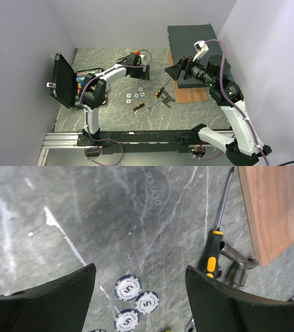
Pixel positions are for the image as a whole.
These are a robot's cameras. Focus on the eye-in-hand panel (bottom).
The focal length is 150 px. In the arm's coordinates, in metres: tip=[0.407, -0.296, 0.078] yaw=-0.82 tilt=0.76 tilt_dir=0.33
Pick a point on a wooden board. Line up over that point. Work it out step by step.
Wooden board: at (267, 207)
Spot straight below the gripper: (126, 254)
Error right in the picture ≈ 0.246 m
Error up in the picture ≈ 0.069 m
Picture right, in the arm's axes = (cos(yaw), sin(yaw)) = (cos(-0.82), sin(-0.82)) = (0.682, -0.731)
Picture up, in the arm's axes = (-sin(yaw), cos(yaw)) = (0.731, 0.682)
Move = error right × picture right + error up × picture up = 0.246 × (0.682, -0.731) + 0.069 × (0.731, 0.682) = (0.218, -0.133) m
New position = tip + move = (0.407, -0.296) + (0.218, -0.133) = (0.625, -0.429) m
Length of the move = √(0.218² + (-0.133)²) = 0.255 m
Already lined up (within 0.02 m)? 0.255 ≥ 0.02, so no
